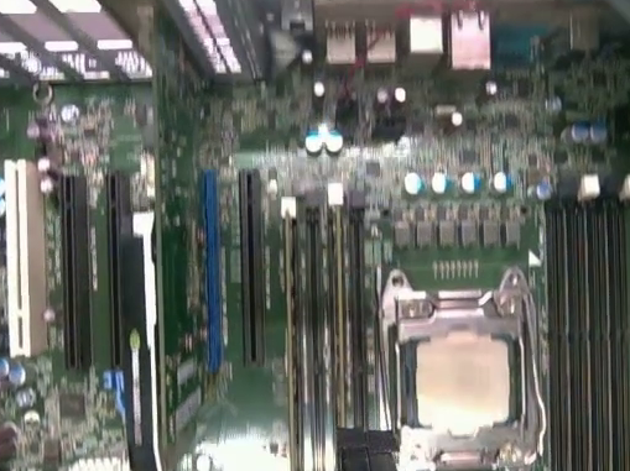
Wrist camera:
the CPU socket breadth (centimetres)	7.2
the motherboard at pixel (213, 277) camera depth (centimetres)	22.3
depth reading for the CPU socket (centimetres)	22.5
